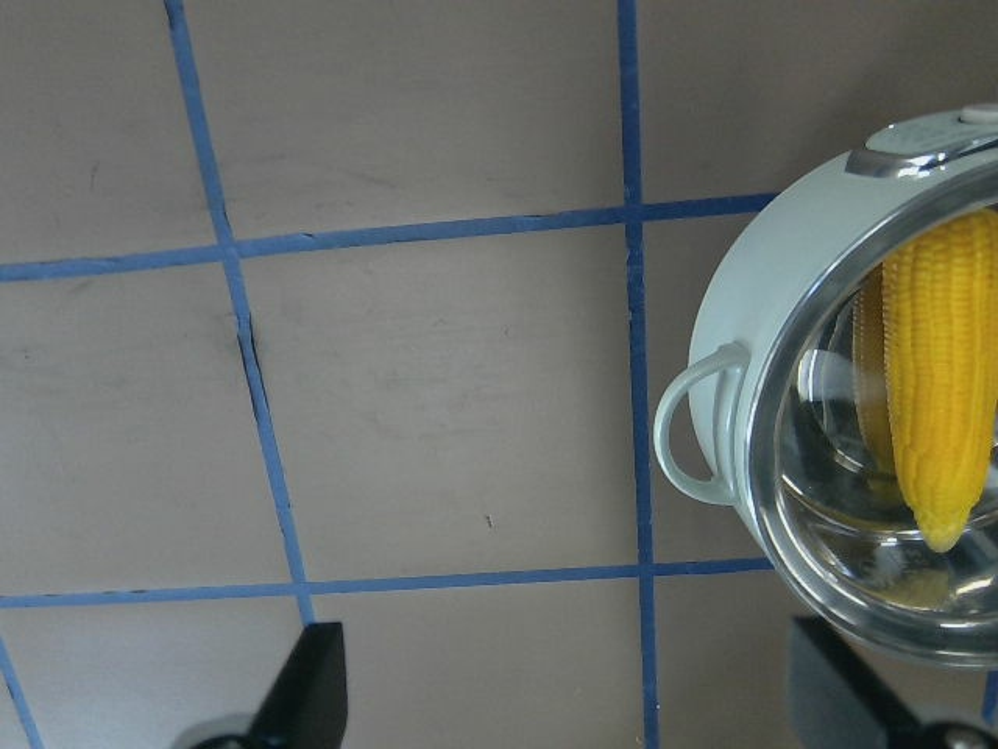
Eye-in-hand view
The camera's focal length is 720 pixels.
Operator: If we only count the gripper's forward direction, how far is the corn at x=941, y=276 from the fingertips? In centimetres, please.
Robot: Approximately 17.5 cm.
Operator: Looking at the gripper, is the corn at x=941, y=276 off to its left or its right?
Robot: Right.
